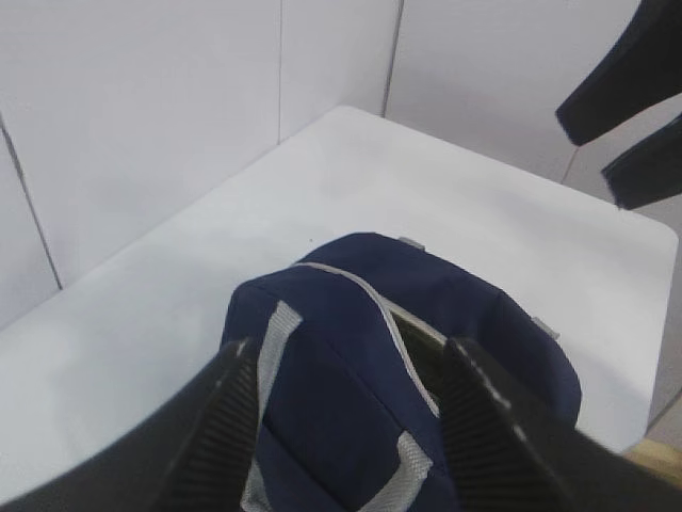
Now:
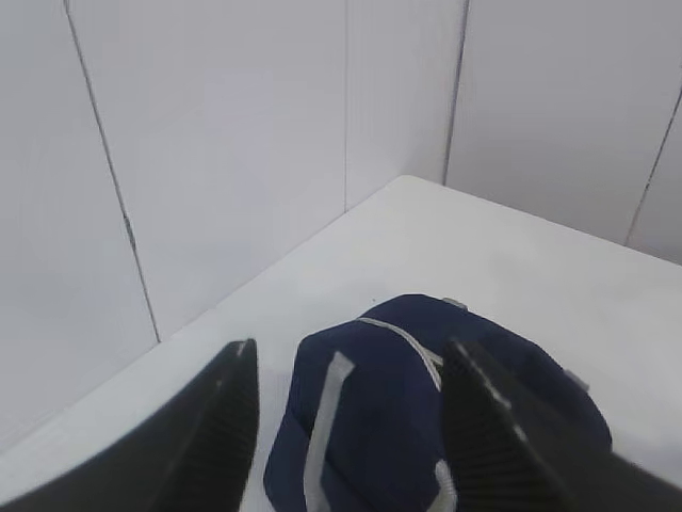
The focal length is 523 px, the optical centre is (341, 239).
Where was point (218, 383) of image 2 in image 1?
on the gripper
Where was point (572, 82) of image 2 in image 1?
out of view
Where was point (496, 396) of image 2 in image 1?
on the gripper
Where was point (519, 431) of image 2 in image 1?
on the gripper
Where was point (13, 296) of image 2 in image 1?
out of view
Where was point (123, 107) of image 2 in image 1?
out of view
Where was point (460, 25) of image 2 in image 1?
out of view
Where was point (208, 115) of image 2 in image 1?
out of view
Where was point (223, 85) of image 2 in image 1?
out of view
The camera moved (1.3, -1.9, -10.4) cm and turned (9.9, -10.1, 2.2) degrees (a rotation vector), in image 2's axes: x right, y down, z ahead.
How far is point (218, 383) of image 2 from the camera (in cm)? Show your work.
Match in image 1: it moves with the camera, so can't triangulate
Depth by eye ≈ 9.4 cm
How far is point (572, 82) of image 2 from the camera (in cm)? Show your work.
Match in image 1: out of view, so can't triangulate
Depth by eye ≈ 94.0 cm
